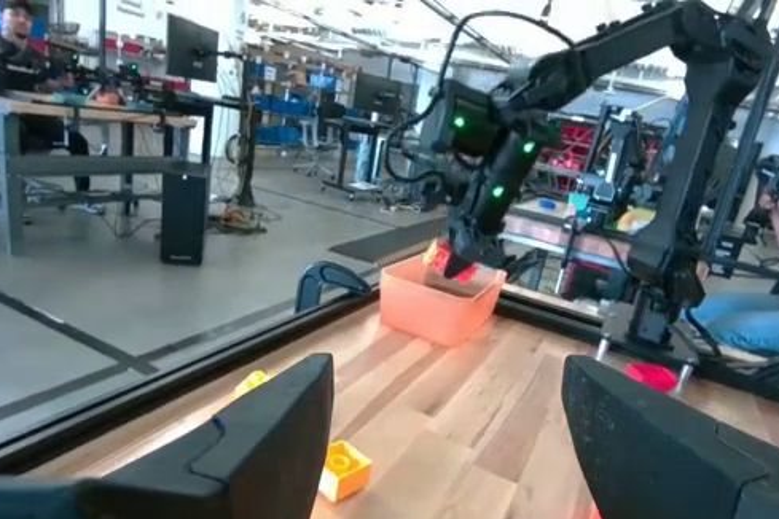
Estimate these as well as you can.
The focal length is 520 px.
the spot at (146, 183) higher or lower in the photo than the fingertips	Higher
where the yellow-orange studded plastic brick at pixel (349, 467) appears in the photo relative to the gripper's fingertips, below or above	Below
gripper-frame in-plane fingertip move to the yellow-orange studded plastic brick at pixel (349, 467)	Left: 5 cm / down: 18 cm
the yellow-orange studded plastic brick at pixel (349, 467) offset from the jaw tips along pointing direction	20 cm
